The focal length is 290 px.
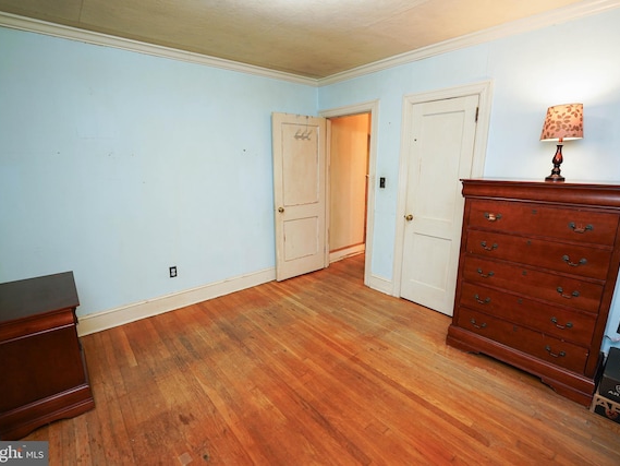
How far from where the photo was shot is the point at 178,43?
262cm

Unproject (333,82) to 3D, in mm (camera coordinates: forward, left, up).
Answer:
(3616, -305, 1857)

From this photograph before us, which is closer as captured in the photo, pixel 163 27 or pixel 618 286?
pixel 618 286

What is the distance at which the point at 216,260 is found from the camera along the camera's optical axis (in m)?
3.35

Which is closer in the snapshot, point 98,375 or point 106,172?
point 98,375

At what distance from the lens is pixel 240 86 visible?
3205 mm

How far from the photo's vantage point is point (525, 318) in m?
1.98

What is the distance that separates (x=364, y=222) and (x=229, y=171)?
2618 mm

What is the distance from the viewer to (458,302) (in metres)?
2.33

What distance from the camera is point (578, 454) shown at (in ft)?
4.87

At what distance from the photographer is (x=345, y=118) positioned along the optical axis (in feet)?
14.4

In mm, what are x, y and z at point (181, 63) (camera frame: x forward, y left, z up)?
(2827, 1206, 1596)

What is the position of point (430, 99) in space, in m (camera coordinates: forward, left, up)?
(2.70, -1.13, 1.24)

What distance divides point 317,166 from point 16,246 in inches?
116

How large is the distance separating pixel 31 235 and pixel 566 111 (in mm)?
3917

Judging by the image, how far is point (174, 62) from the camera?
110 inches

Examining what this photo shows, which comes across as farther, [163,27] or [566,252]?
[163,27]

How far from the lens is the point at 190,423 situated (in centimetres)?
175

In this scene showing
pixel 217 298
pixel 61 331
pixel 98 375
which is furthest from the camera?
pixel 217 298

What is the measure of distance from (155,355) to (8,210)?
5.02 ft

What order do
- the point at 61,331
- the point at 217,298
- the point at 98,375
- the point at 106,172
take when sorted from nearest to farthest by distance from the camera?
the point at 61,331 → the point at 98,375 → the point at 106,172 → the point at 217,298

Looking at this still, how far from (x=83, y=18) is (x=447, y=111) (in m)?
2.92

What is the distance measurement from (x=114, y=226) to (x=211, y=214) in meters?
0.88
